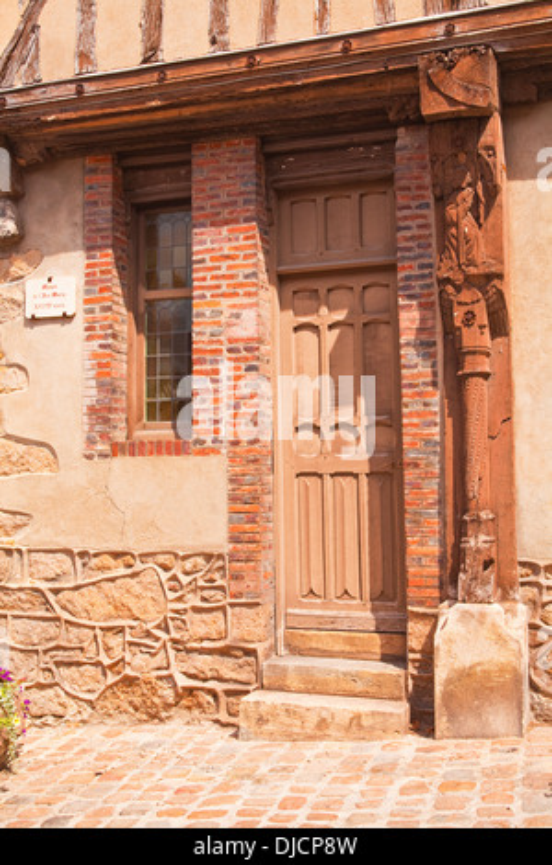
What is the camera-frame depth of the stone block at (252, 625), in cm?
562.5
